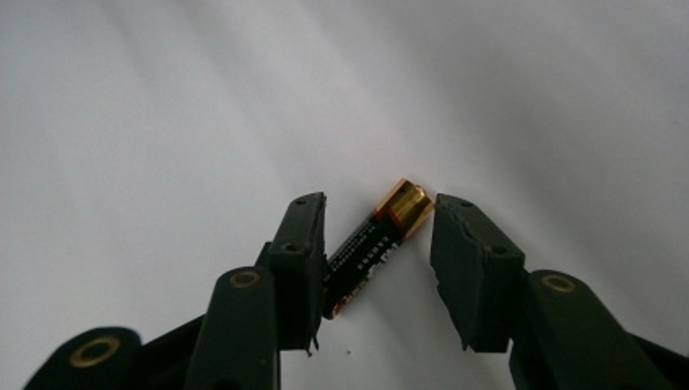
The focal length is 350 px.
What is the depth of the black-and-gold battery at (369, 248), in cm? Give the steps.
Real span ≈ 1.2 cm
Edge pixels: (353, 233), (383, 261)
Span in the image = sqrt((383 - 353)^2 + (261 - 233)^2) = 41 px
Depth = focal length * real span / span in the image = 350 * 1.2 / 41 = 10.2 cm
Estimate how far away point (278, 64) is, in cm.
14.3
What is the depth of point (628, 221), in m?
0.11
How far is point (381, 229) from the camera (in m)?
0.11
